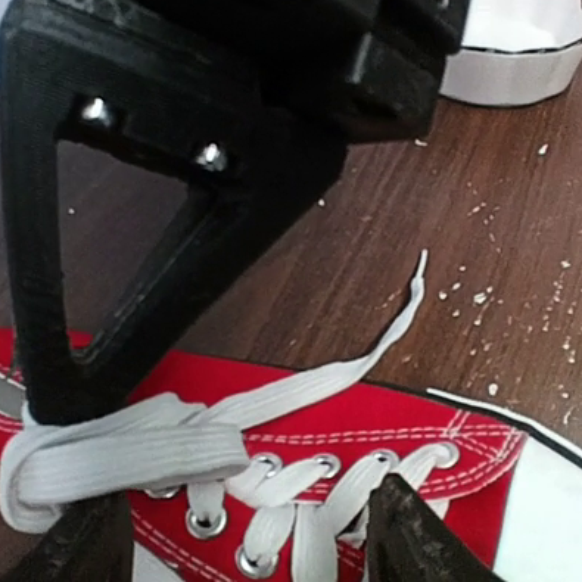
[request] If the white scalloped bowl at (531,28) gets towed away from the middle of the image, which side goes last, right or left?
[reply] left
[request] Suppose a robot drags the white scalloped bowl at (531,28) a little to the right. Relative to the image, is that toward the centre or away from the centre?
[reply] away from the centre
